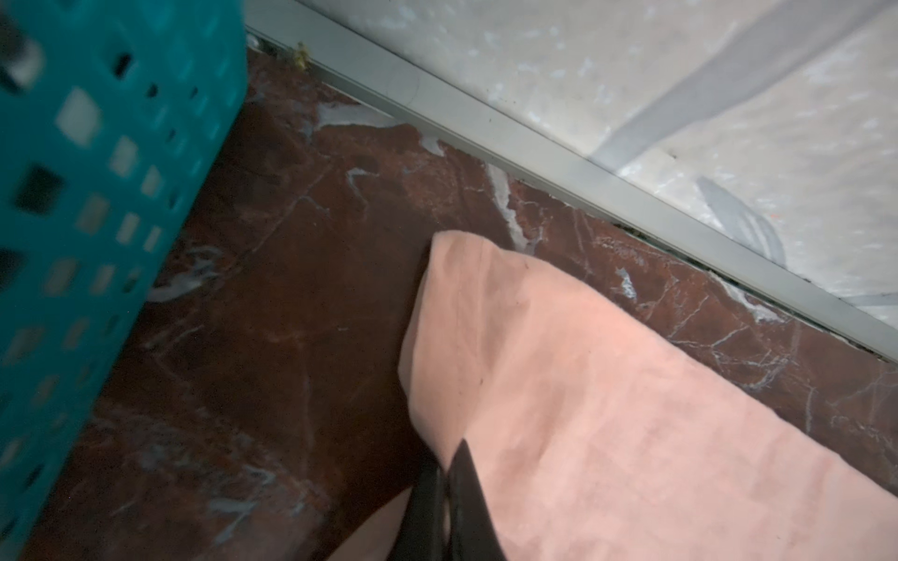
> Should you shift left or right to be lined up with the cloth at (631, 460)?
My answer: right.
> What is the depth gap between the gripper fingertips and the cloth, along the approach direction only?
Around 20 millimeters forward.
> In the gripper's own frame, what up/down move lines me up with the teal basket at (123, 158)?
It's 80 millimeters up.
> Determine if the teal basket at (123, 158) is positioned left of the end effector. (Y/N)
Y
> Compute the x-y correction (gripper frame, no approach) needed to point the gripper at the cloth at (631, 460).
The gripper should go 75 millimeters right and 30 millimeters down.
